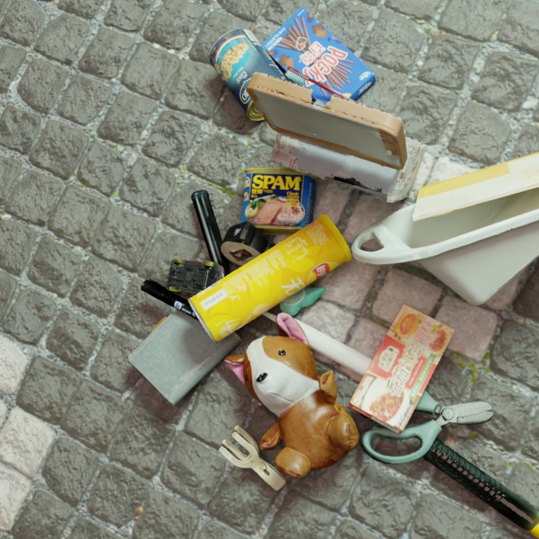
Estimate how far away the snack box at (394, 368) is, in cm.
91.9
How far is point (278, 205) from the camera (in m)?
0.97
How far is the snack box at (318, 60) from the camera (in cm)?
103.4
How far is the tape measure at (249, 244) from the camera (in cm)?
98.9
